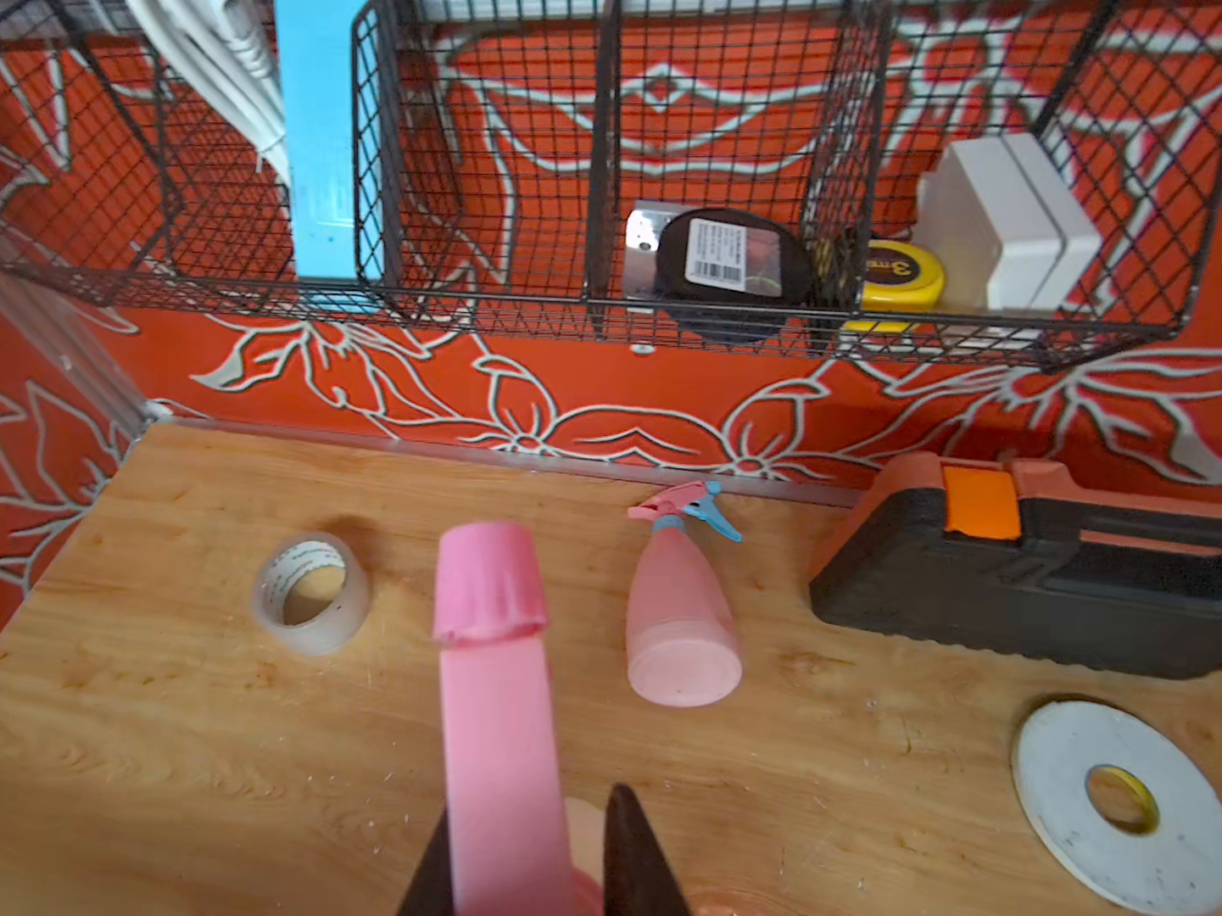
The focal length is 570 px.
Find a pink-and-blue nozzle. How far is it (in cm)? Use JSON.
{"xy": [686, 502], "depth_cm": 54.2}
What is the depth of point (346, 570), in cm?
50.6
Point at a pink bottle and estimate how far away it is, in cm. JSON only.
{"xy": [681, 617], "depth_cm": 41.0}
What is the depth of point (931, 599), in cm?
38.4
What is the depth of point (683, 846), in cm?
40.9
